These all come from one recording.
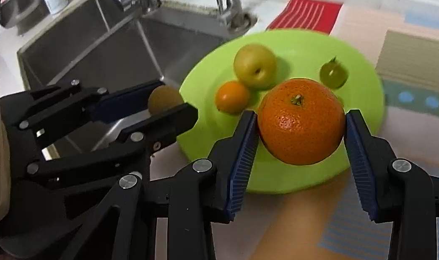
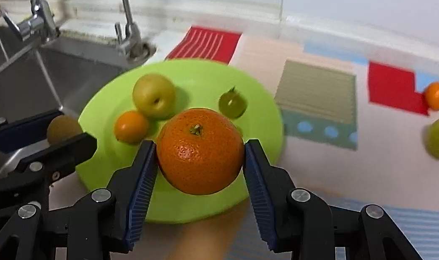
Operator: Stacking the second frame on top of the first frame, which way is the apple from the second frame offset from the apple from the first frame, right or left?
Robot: left
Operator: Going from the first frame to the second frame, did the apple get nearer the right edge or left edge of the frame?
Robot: left edge
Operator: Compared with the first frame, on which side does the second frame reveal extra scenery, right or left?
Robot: right
